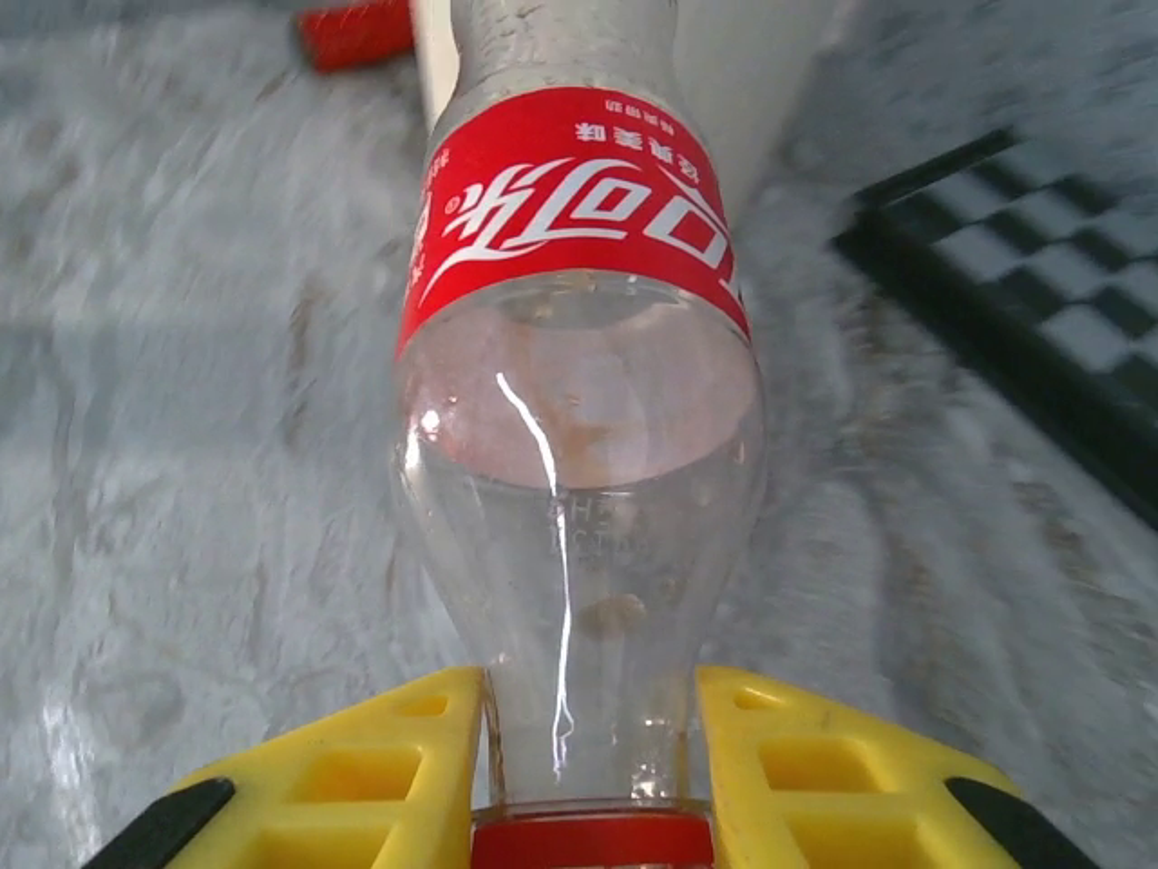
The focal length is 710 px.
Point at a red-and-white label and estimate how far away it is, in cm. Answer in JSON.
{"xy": [565, 180], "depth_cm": 10.7}
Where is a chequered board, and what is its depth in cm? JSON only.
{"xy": [1019, 261], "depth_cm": 43.7}
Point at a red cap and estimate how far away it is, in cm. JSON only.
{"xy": [364, 35], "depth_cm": 51.4}
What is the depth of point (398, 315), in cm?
40.6
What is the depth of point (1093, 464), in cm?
39.8
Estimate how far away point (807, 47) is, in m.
0.366
